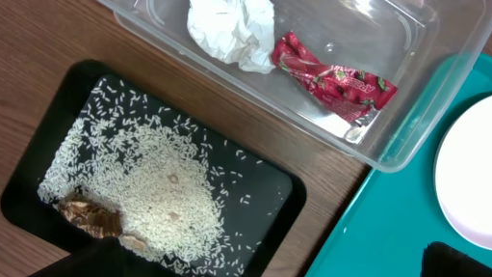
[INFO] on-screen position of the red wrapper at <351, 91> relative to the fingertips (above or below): Above
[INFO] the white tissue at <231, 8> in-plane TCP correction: 4cm left, 6cm up
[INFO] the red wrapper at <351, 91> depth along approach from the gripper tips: 23cm
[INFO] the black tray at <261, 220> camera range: 37cm
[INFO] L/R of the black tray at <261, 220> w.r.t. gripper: Left
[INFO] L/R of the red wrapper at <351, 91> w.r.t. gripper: Right
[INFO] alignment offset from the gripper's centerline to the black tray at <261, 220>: 2cm left, 17cm down
